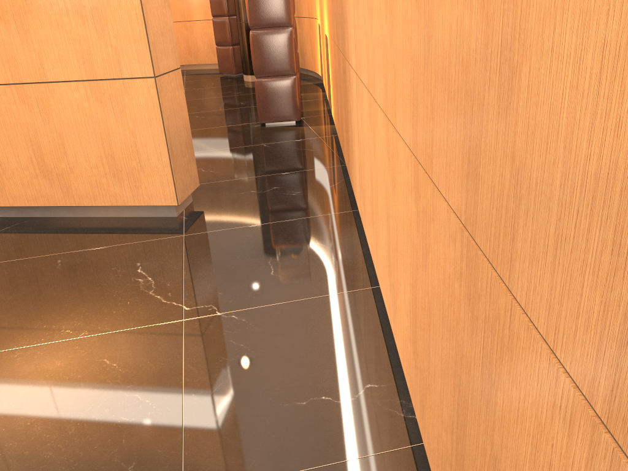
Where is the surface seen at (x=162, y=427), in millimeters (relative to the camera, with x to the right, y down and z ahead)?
(-527, 668, 1896)

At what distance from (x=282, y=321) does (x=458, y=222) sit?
1.53 meters

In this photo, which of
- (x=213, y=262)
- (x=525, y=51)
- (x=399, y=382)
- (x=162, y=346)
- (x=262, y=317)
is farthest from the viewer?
(x=213, y=262)

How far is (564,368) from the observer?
639 millimetres

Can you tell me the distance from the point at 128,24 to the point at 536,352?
10.3 feet

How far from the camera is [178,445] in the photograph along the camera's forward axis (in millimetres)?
1813

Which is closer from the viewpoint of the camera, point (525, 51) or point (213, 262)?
point (525, 51)

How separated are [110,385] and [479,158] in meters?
1.78

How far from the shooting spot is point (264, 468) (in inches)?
67.0

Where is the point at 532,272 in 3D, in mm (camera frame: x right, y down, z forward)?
(281, 48, 702)

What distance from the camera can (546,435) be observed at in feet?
2.28

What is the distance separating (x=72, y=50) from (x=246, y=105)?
402 centimetres

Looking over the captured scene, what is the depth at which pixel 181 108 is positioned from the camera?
12.0 feet

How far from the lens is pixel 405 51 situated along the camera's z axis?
57.0 inches

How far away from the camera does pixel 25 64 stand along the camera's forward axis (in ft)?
11.1

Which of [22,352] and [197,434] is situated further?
[22,352]

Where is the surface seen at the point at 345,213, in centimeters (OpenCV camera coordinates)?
(21, -14, 356)

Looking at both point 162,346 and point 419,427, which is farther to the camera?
point 162,346

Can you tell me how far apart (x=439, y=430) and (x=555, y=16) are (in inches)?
42.0

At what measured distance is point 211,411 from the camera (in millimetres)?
1952

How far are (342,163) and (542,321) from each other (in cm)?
396

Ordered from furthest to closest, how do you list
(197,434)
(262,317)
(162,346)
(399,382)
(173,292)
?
1. (173,292)
2. (262,317)
3. (162,346)
4. (399,382)
5. (197,434)

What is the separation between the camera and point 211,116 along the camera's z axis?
22.0ft
